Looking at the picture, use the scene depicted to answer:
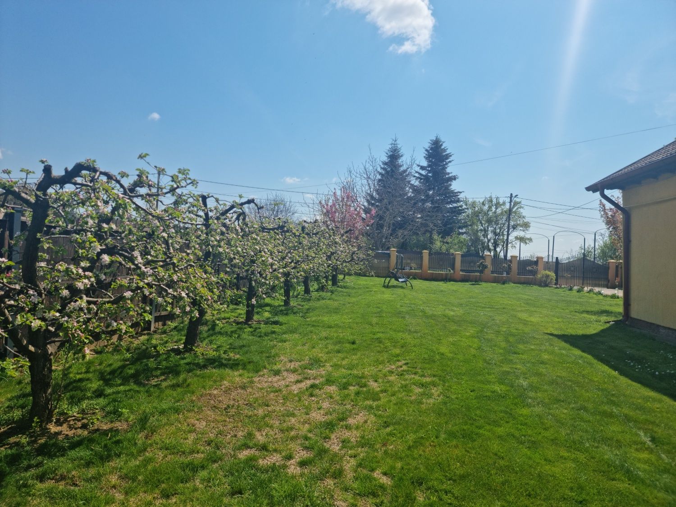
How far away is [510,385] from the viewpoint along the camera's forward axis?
432cm

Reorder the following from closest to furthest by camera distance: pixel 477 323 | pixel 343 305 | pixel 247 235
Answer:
pixel 247 235
pixel 477 323
pixel 343 305

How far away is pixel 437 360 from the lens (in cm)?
526

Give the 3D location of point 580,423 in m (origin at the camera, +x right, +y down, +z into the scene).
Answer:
(2.33, 1.63, 3.38)

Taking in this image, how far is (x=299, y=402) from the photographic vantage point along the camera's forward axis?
3.87 metres

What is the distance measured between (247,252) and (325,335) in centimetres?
212

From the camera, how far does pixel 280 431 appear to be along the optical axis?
3.28m

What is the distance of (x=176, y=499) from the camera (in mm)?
2348

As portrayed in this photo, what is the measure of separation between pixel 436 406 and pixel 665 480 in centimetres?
179

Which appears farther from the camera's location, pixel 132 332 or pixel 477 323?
pixel 477 323

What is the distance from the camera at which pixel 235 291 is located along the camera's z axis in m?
5.95

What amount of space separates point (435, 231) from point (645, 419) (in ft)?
95.1

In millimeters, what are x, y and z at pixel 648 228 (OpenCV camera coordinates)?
(6549, -532, 7438)

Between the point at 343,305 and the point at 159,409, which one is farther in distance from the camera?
the point at 343,305

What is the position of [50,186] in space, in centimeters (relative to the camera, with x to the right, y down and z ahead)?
(-243, -57, 298)

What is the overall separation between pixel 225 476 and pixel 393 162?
31583mm

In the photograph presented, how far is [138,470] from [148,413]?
3.02 ft

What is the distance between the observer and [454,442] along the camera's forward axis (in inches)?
121

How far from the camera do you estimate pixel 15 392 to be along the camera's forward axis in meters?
3.68

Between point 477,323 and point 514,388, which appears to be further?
point 477,323

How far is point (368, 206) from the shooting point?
27984mm

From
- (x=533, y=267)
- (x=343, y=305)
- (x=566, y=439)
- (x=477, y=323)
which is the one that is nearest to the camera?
(x=566, y=439)

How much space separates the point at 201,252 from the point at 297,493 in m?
3.76
